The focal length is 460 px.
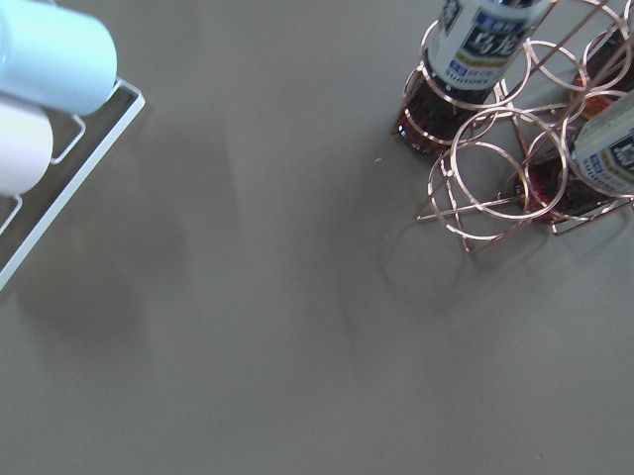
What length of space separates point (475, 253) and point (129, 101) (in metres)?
0.39

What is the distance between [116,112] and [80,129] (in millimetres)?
39

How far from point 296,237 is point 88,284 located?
197 millimetres

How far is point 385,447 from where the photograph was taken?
393 mm

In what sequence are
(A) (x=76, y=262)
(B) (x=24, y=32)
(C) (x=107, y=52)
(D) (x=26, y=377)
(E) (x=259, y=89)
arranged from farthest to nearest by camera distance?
(E) (x=259, y=89), (A) (x=76, y=262), (D) (x=26, y=377), (C) (x=107, y=52), (B) (x=24, y=32)

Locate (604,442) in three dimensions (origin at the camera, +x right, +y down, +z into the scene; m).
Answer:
(0.253, 0.179, 0.403)

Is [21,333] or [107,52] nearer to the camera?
[107,52]

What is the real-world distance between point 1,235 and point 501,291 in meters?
0.47

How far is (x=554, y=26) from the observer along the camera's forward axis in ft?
1.76

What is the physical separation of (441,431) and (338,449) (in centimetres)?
9.1

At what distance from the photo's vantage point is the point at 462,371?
16.40 inches

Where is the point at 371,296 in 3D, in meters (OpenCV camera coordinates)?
(0.051, 0.053, 0.434)

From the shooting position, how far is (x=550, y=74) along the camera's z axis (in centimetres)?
49.5

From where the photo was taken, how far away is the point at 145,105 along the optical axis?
0.48 metres

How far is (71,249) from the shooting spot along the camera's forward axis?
0.43m

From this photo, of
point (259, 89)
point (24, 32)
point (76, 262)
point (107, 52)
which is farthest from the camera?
point (259, 89)

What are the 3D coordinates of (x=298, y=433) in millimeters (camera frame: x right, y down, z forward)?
(-16, 166, 394)

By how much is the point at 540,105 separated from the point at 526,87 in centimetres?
2.6

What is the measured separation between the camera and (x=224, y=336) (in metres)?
0.42

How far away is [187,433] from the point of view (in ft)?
1.28

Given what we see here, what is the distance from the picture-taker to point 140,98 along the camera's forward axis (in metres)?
0.48

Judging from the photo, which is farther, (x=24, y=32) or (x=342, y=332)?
(x=342, y=332)

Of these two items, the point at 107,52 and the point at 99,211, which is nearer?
the point at 107,52
